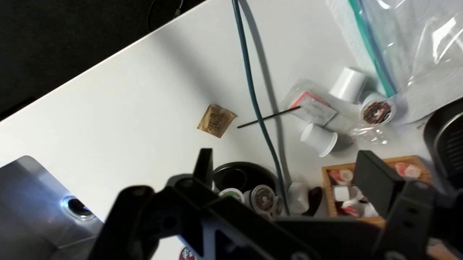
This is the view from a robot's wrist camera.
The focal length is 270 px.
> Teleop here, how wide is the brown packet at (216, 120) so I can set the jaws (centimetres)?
Approx. 4.9 cm.
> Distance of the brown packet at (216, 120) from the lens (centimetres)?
Approx. 48.2 cm.
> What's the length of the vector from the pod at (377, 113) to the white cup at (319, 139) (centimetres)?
Approx. 9.3 cm.
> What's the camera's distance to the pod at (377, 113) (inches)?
Approx. 15.8 in.
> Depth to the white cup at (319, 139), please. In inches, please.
Approx. 17.2 in.
